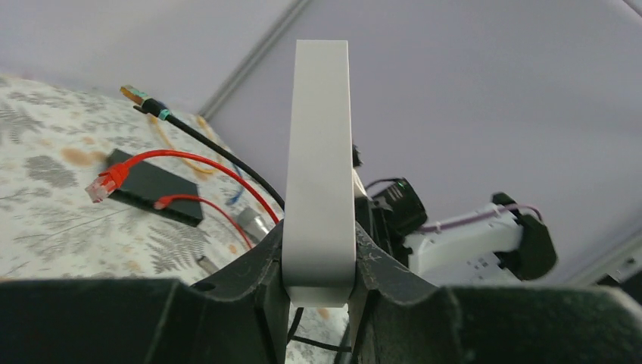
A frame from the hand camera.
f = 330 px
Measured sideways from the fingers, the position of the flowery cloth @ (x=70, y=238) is 11.9 inches left.
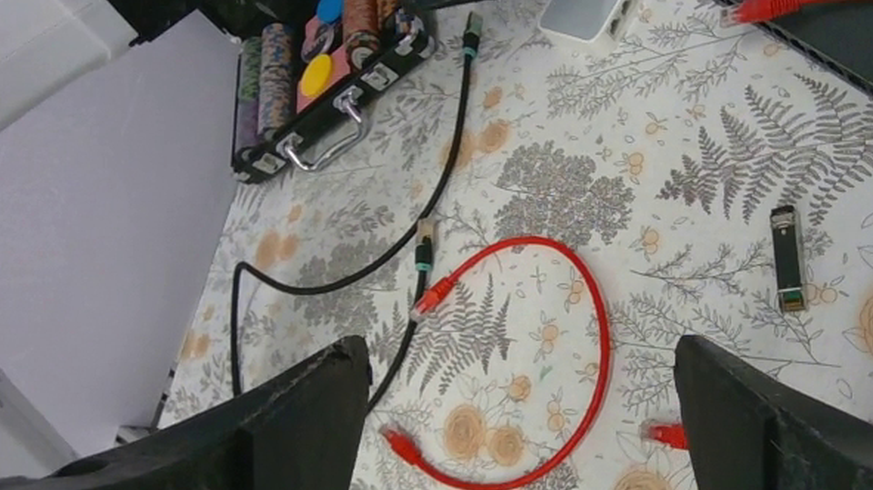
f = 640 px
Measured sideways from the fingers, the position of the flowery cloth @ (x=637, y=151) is 3.1 inches right.
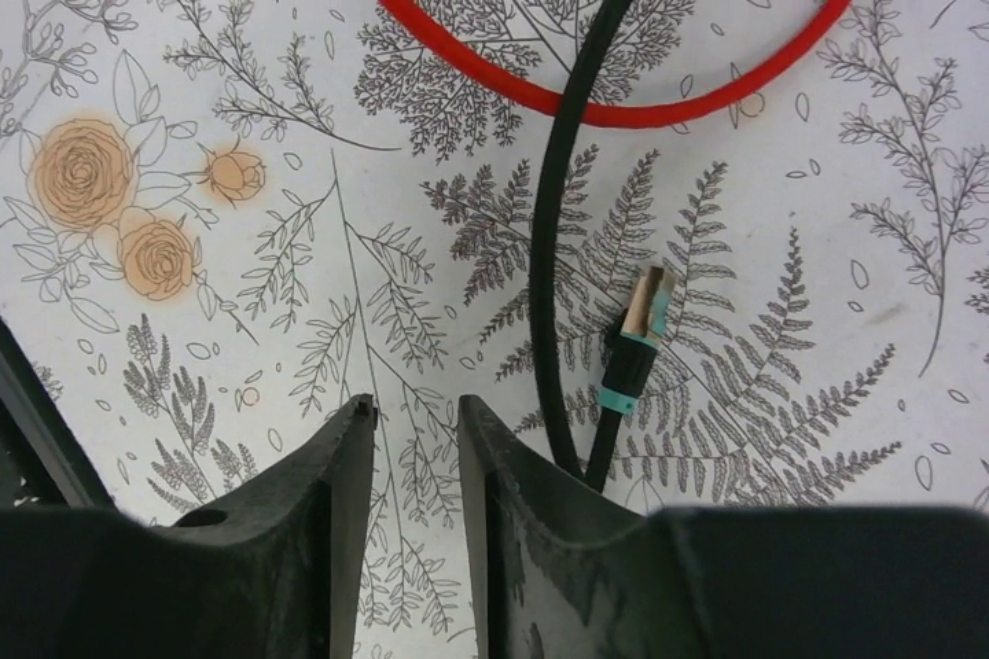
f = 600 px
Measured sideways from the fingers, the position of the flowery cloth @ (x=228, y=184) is 2.4 inches left.
